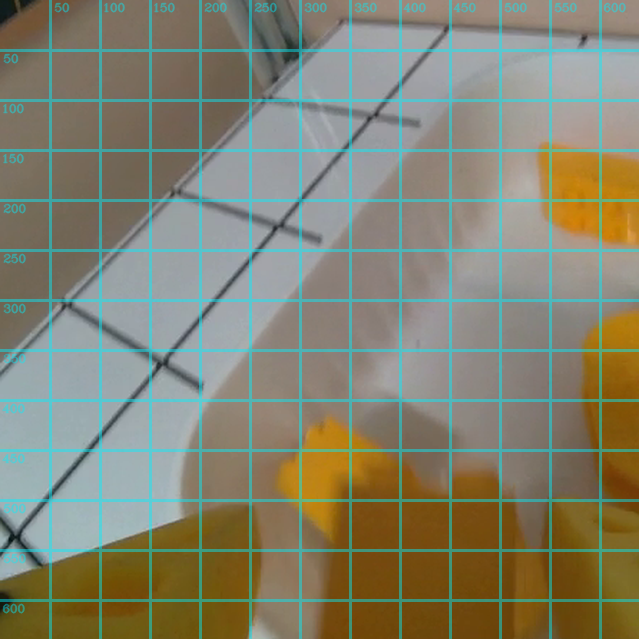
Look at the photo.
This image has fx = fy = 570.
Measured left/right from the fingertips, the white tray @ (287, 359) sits 38 millimeters to the left.
